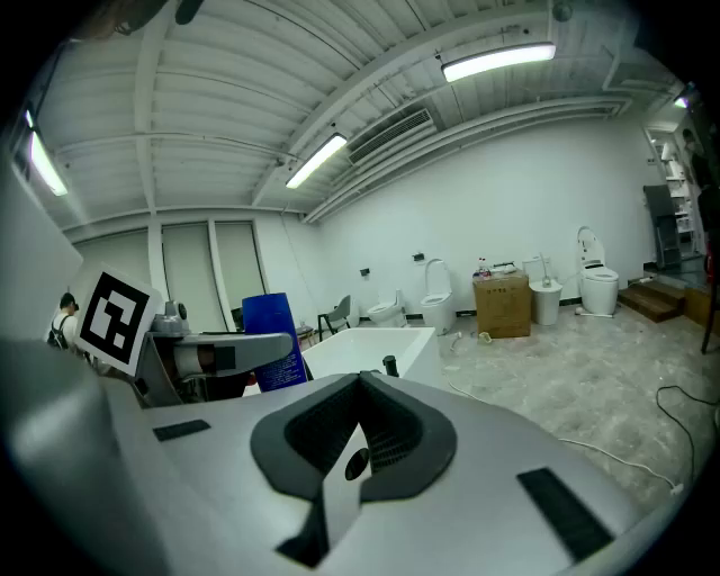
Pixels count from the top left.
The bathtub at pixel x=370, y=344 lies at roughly 1.2 m from the camera.
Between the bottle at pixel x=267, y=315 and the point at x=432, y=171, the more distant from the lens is the point at x=432, y=171.
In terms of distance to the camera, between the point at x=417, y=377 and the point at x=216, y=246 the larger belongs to the point at x=216, y=246.
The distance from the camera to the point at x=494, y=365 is 1.1 m.
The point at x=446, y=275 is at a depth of 2.3 m.
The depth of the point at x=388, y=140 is 1.8 m.
